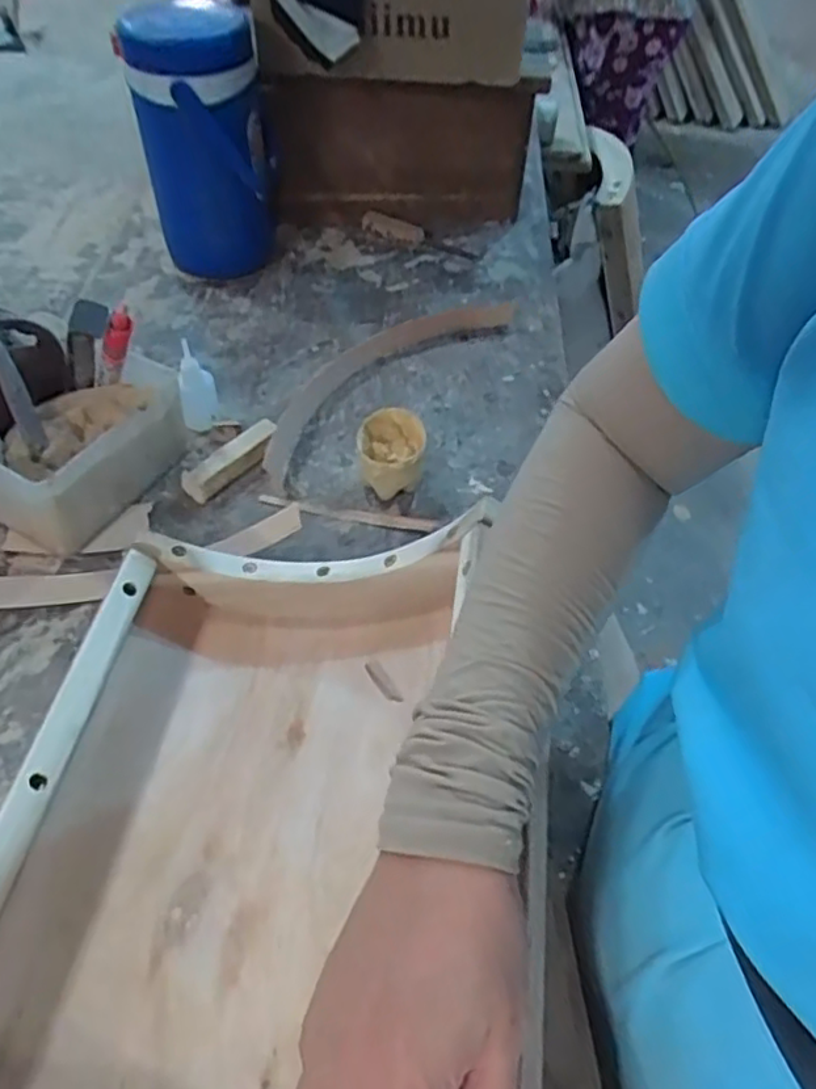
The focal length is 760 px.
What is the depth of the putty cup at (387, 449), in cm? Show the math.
Edge pixels: (390, 407), (390, 501)
True size ≈ 7.9 cm
Size in pixels = 501 - 407 = 94 px
Distance = focal length · true size / size in pixels = 760 · 7.9 / 94 = 63.9 cm
